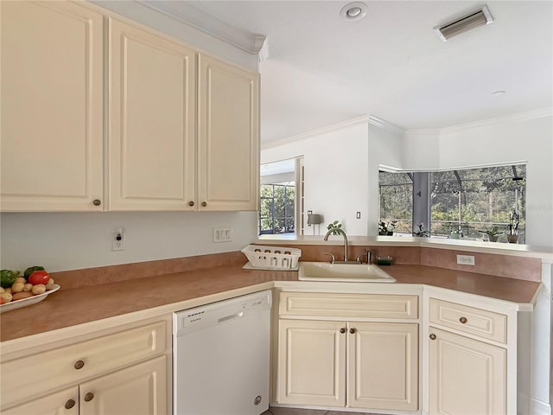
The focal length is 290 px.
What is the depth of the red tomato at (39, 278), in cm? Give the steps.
Opposite edges: (27, 279), (50, 278)
Real size ≈ 10.4 cm
Apparent size = √((50 − 27)² + (279 − 278)²) = 23 px
Distance = focal length × real size / apparent size = 290 × 10.4 / 23 = 131.1 cm
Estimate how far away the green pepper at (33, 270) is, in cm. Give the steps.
Opposite edges: (23, 277), (42, 266)
Real size ≈ 10.1 cm
Apparent size = √((42 − 23)² + (277 − 266)²) = 22 px
Distance = focal length × real size / apparent size = 290 × 10.1 / 22 = 133.1 cm
